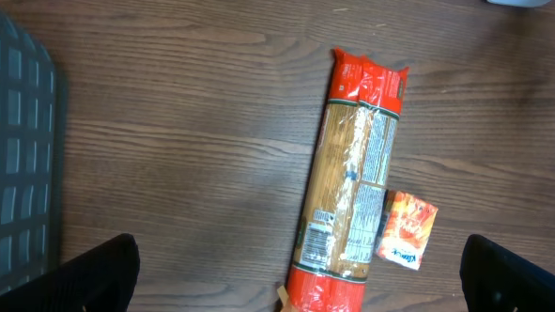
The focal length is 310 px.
Is the grey grid near column 23, row 67 still farther away than 8.8 cm along the line the tool tip is pointing?
Yes.
Does the robot need to move its hand up or down, as its camera sees things, to point at the grey grid near column 23, row 67?
Up.
Question for the scene: gripper goes 30 cm ahead in its facing direction — is the small orange packet near column 409, row 214 still beyond it?
No.
Where is the grey grid near column 23, row 67 left-right relative to the gripper fingers, and how far? I need it in centimeters.
21.9 cm to the left.
The gripper needs to line up with the small orange packet near column 409, row 214; what side-to-side move does that take? I need it in centimeters.
12.5 cm to the right.
